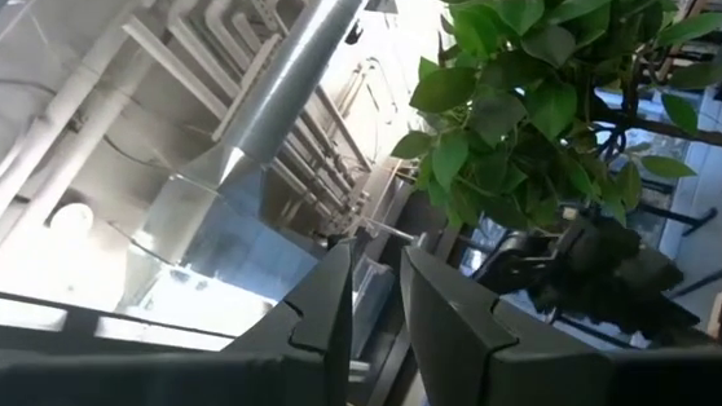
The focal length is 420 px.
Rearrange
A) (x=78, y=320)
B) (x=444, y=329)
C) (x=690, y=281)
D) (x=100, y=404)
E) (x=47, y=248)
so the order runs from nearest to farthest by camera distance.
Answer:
(x=100, y=404)
(x=444, y=329)
(x=78, y=320)
(x=47, y=248)
(x=690, y=281)

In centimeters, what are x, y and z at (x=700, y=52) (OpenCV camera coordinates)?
(271.9, -120.9, 340.8)

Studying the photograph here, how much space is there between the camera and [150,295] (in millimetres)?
2186

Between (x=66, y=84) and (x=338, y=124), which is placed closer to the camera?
(x=66, y=84)

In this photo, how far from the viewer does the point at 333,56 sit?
271.5cm

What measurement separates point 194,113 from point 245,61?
1.555 feet

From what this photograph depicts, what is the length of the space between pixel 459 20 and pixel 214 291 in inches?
103.43

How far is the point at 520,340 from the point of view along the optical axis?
0.208 ft

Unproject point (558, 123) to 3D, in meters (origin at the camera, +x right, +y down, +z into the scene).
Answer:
(0.112, -0.046, 0.242)

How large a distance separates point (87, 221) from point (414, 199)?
3542 mm

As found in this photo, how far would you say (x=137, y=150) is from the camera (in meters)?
2.315

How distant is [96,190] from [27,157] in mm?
491

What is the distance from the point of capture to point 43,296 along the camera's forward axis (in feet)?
7.065

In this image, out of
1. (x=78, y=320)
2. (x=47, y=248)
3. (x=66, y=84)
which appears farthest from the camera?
(x=47, y=248)

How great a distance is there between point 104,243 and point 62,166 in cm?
59.3

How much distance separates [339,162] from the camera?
12.848 ft

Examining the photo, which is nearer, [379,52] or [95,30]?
[95,30]

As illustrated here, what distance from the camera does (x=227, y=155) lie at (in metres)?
2.364

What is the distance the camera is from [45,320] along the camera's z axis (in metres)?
1.359

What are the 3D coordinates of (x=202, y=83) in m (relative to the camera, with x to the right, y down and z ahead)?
(-0.949, -0.716, 2.459)

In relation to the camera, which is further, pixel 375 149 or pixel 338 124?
pixel 375 149

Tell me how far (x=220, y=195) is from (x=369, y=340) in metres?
3.225

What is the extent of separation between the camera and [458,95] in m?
0.263
